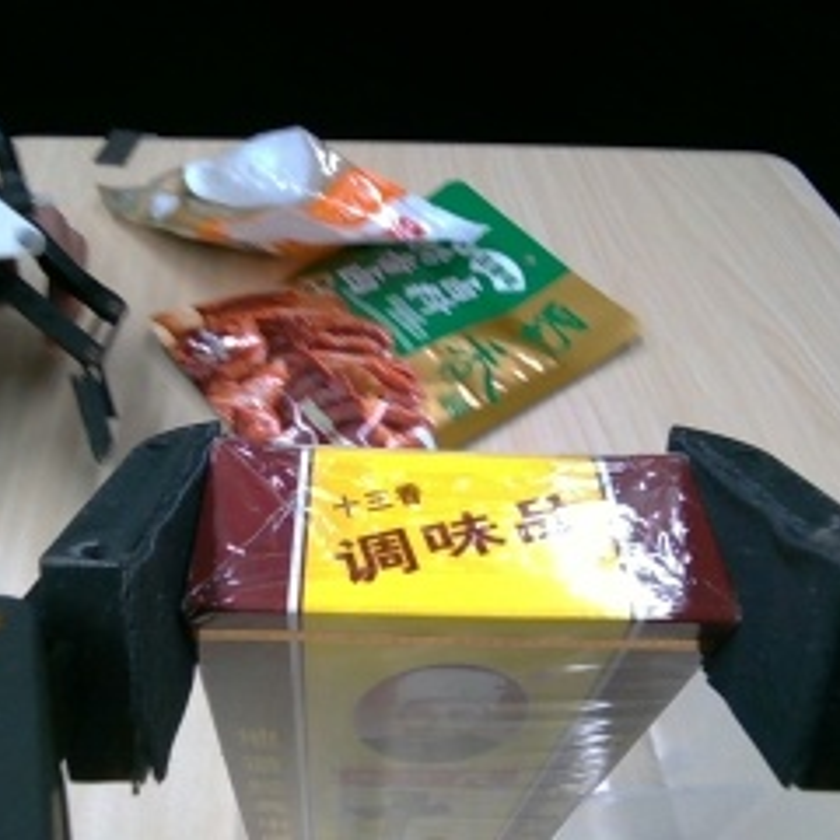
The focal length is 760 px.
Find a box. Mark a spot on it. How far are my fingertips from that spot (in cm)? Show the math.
Where the fingertips would meet: pixel (427, 464), depth ≈ 11.2 cm
Box: pixel (463, 607), depth ≈ 7.4 cm
Ahead = object depth - fingertip depth = 7.4 - 11.2 = -3.8 cm
Right of the fingertips ≈ 0.1 cm
Down from the fingertips ≈ 1.2 cm
Total distance = √(ahead² + right² + down²) = √((-3.8)² + 0.1² + 1.2²) = 4.0 cm
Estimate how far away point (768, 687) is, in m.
0.075
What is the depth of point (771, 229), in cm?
53.1
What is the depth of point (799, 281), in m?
0.493
